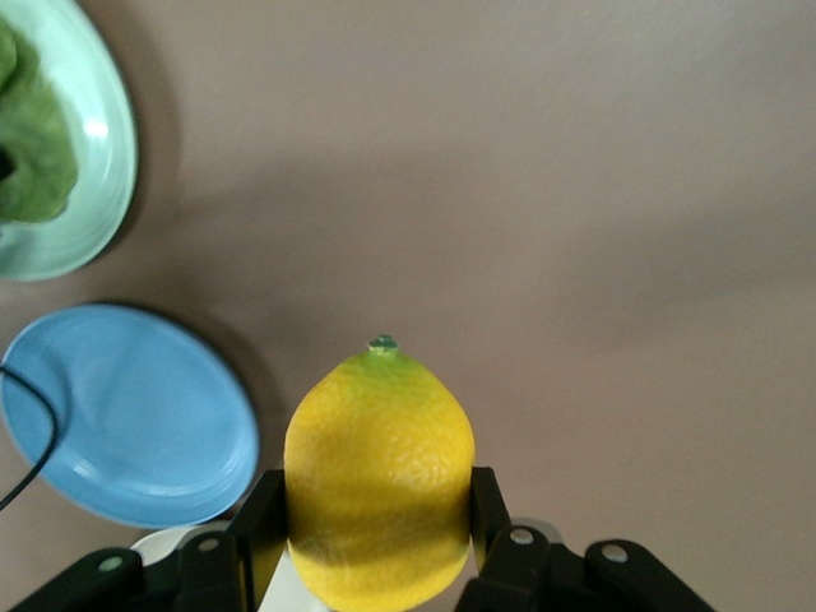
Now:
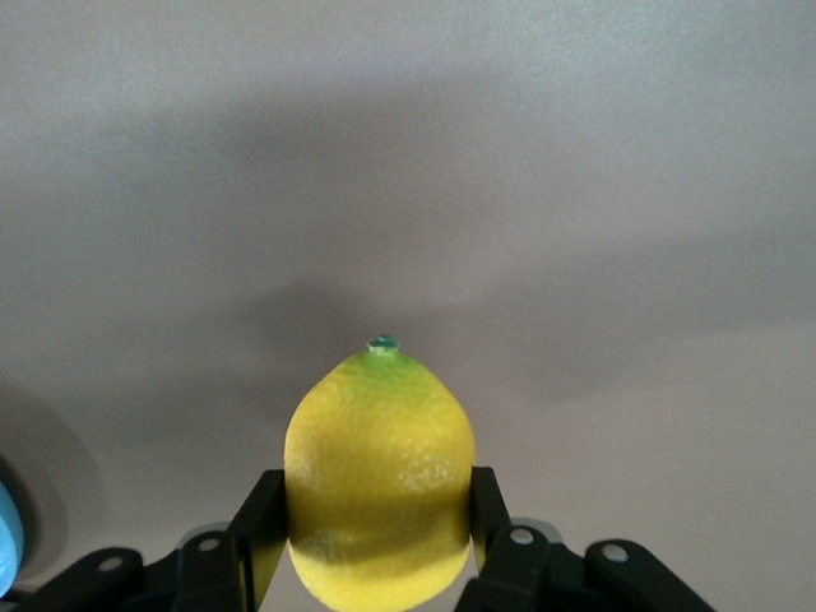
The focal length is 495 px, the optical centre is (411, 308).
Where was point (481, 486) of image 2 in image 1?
on the gripper
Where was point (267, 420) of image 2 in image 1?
[482, 320]
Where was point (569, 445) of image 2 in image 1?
[761, 324]
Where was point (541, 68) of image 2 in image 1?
out of view
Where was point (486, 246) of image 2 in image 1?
[699, 133]
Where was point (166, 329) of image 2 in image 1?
[402, 236]
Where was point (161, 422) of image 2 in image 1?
[382, 331]
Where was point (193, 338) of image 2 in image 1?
[425, 243]
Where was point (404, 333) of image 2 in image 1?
[619, 222]
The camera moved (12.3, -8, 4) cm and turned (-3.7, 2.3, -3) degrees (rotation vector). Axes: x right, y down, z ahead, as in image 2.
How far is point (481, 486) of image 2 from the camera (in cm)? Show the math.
In image 1: it moves with the camera, so can't triangulate
Depth ≈ 14.2 cm
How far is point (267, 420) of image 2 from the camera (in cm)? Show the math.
In image 1: (482, 320)
Lens distortion: small
Without the rotation = (482, 320) rotated by (3.7, -2.3, 3) degrees = (462, 291)
Shift in x = 462 - 267 = 195 px
Pixels from centre = 462 - 411 = 51 px
Depth = (focal length × move right - pixels from centre × move ahead) / shift = (495 × 12.3 - 51 × 4) / 195 = (6088.5 - 204) / 195 = 5884.5 / 195 = 30.2 cm
